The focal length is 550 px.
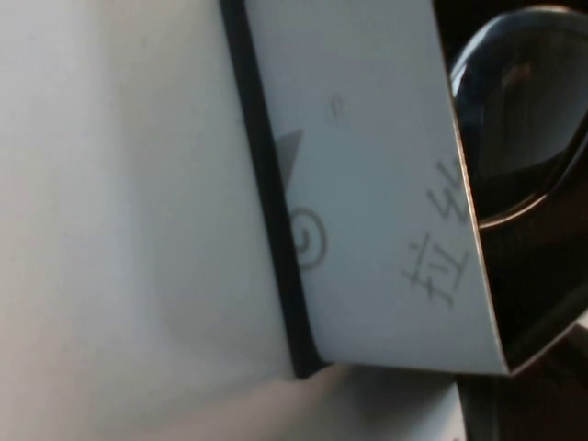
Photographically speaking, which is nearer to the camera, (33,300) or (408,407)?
(33,300)

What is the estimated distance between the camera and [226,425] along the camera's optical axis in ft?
0.221

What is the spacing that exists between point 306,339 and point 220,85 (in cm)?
3.8

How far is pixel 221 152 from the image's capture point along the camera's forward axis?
2.95 inches

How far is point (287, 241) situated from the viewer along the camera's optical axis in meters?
0.080

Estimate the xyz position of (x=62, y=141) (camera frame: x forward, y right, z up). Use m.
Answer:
(0.061, -0.025, 0.010)

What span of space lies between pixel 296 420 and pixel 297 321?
13mm

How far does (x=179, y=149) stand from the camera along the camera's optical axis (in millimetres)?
71

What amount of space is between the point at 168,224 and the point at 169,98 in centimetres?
1.6

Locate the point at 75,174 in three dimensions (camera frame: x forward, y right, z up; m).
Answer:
(0.062, -0.024, 0.006)

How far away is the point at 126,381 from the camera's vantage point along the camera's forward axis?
2.37 inches

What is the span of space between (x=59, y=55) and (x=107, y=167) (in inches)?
0.53

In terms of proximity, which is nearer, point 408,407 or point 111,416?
point 111,416

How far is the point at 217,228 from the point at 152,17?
2.8cm

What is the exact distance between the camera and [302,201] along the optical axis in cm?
7.9

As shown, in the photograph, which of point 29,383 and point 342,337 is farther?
point 342,337

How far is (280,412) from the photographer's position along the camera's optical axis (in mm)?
73

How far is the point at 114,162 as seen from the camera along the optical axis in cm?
6.4

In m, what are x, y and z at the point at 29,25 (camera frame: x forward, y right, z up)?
(0.061, -0.028, 0.022)

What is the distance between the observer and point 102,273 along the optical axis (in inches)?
2.39
